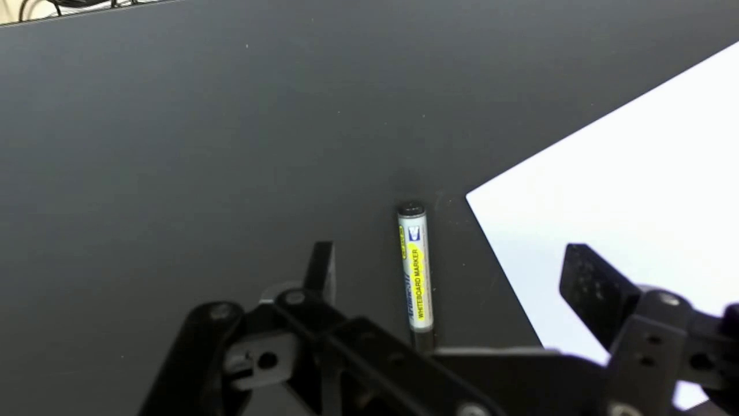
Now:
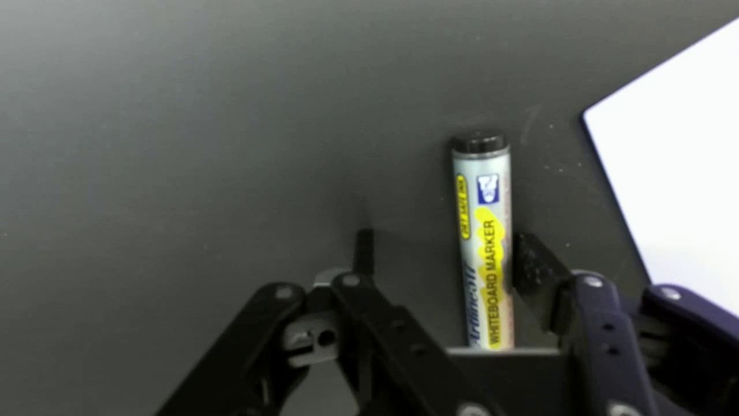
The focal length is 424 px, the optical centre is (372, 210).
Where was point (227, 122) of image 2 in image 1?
[280, 195]
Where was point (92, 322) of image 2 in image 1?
[194, 302]
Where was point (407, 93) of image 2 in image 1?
[374, 182]
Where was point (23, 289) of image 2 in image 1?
[158, 282]
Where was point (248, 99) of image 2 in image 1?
[292, 184]
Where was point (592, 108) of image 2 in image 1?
[470, 192]
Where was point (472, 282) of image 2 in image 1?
[408, 282]
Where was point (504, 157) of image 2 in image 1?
[422, 217]
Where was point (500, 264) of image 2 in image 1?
[422, 273]
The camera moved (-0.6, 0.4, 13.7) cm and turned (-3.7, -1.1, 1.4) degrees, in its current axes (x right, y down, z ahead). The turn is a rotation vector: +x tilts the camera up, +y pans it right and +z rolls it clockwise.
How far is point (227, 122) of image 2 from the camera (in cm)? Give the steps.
Same point in image 1: (280, 195)
Lens distortion: small
Without the rotation = (280, 195) rotated by (3.7, 1.1, -1.4) degrees = (287, 170)
Parallax in x = 287 - 227 = 60 px
Pixels from centre = 287 - 372 = -85 px
Depth = (focal length * move right - pixels from centre * move ahead) / parallax = (424 * (-0.6) - (-85) * 13.7) / 60 = (-254.4 - (-1164.5)) / 60 = 910.1 / 60 = 15.2 cm
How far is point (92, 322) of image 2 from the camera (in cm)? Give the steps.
Same point in image 1: (194, 302)
Lens distortion: small
Without the rotation = (194, 302) rotated by (3.7, 1.1, -1.4) degrees = (207, 277)
Parallax in x = 207 - 92 = 115 px
Pixels from centre = 207 - 372 = -165 px
Depth = (focal length * move right - pixels from centre * move ahead) / parallax = (424 * (-0.6) - (-165) * 13.7) / 115 = (-254.4 - (-2260.5)) / 115 = 2006.1 / 115 = 17.4 cm
